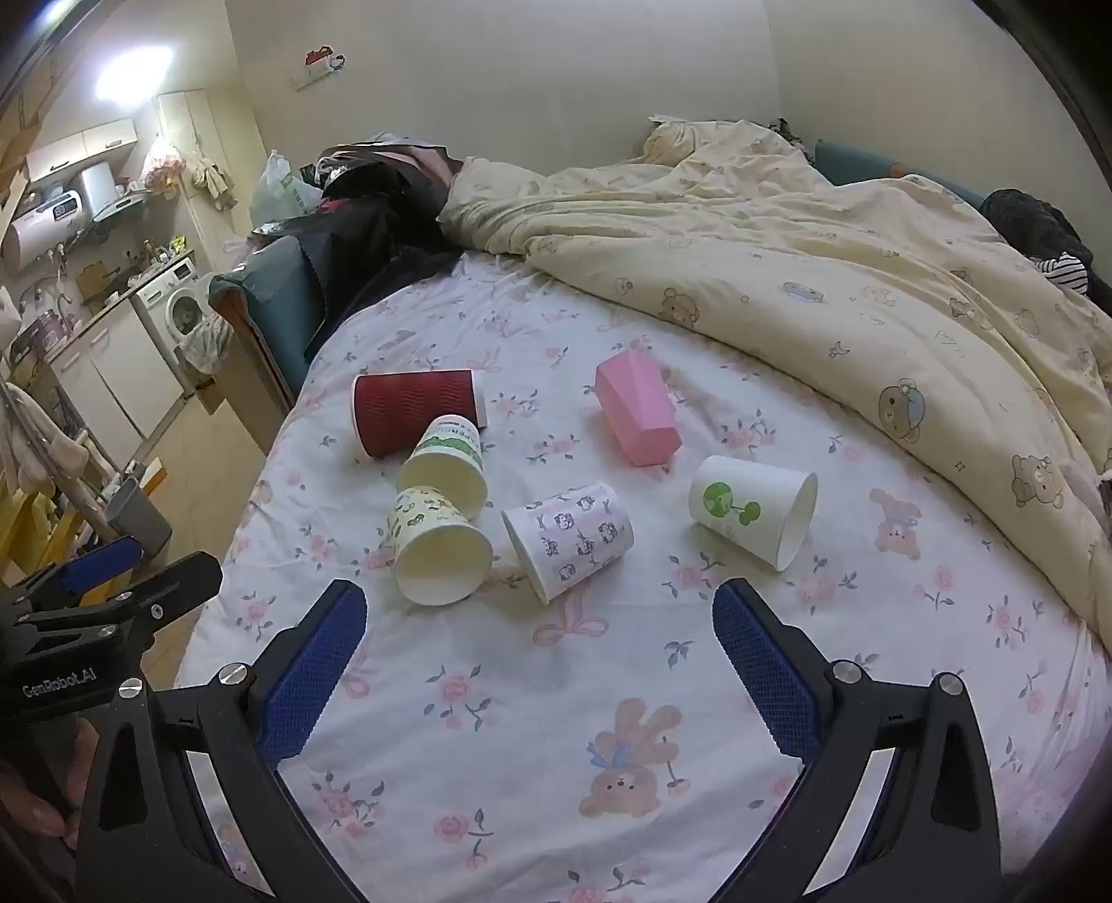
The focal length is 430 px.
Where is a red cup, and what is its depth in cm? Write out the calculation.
Location: (395, 409)
Edge pixels: (352, 417), (485, 406)
Size in the image = sqrt((485 - 352)^2 + (417 - 406)^2) = 133 px
Real size ≈ 13.0 cm
Depth = focal length * real size / size in the image = 430 * 13.0 / 133 = 42.0 cm
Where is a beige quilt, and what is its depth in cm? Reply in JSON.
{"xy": [882, 293], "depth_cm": 37.7}
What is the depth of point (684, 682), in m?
0.227
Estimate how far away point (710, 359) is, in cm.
43.8
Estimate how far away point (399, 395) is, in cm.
39.2
